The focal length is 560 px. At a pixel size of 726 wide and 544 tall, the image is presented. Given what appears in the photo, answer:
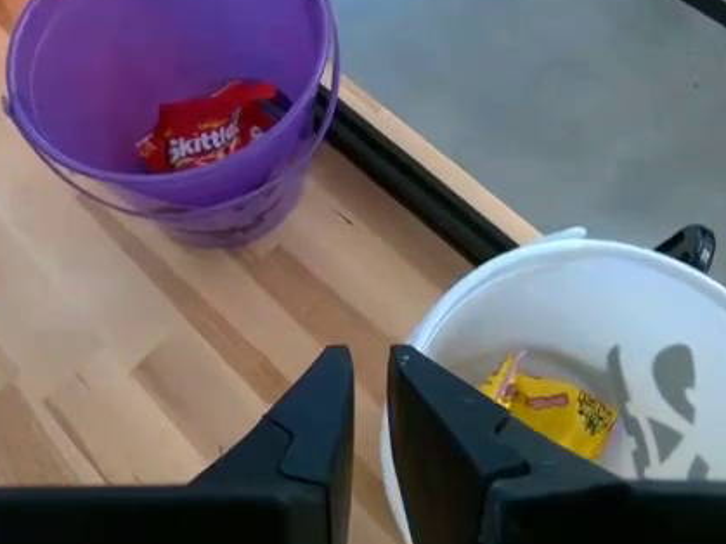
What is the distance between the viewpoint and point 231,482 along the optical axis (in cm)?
5.6

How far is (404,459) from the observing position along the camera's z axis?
92 mm

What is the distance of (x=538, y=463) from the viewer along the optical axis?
0.210ft

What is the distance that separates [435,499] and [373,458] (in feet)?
0.763

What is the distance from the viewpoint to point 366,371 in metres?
0.314

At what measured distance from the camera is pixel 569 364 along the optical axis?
300 mm

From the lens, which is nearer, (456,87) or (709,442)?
(709,442)

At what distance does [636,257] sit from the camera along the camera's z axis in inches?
8.52

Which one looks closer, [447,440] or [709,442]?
[447,440]

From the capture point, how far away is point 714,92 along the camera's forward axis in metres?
1.409

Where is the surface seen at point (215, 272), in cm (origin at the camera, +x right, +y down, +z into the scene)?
(-8.9, 0.1, 33.1)

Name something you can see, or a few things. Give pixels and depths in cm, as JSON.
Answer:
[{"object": "white cup", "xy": [659, 307], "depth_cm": 23.2}, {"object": "purple cup", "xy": [104, 64], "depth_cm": 29.9}, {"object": "yellow packet", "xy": [553, 406], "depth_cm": 29.0}]

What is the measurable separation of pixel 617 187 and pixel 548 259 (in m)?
1.224

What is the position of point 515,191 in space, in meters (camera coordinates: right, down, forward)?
(0.345, -0.184, 1.312)

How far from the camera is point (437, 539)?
0.252ft

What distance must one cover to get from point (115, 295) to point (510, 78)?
4.268ft

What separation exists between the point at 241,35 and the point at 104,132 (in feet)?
0.318

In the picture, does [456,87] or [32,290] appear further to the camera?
[456,87]
